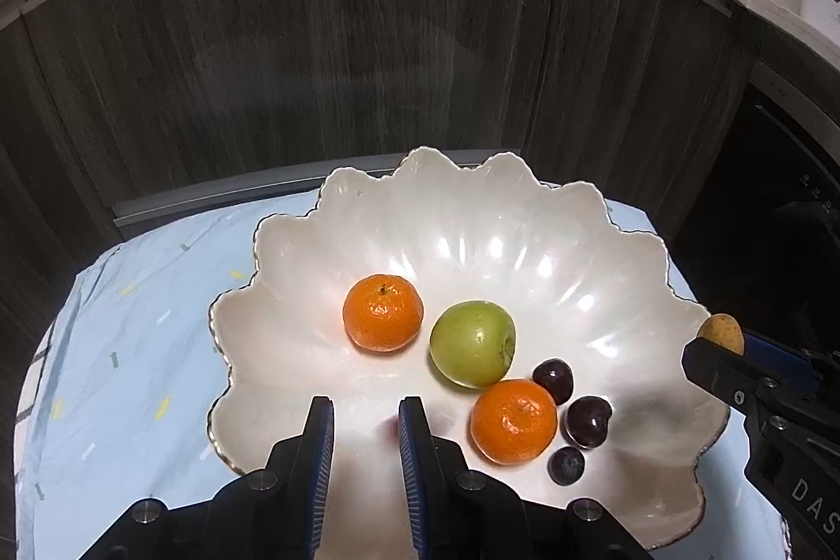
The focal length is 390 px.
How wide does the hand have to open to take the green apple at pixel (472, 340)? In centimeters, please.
about 4.8 cm
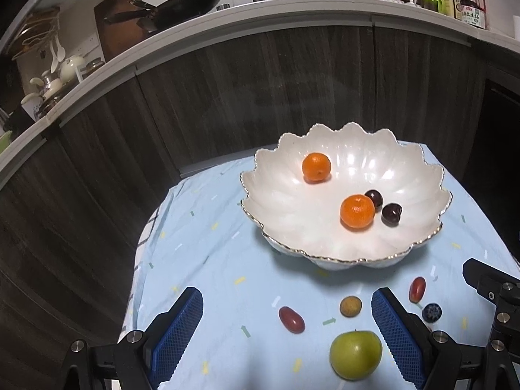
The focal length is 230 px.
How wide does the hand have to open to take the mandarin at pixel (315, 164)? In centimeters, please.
about 4.7 cm
